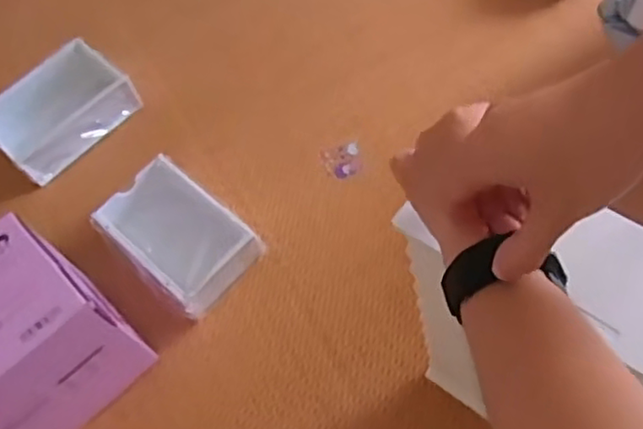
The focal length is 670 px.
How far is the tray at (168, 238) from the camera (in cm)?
85.5
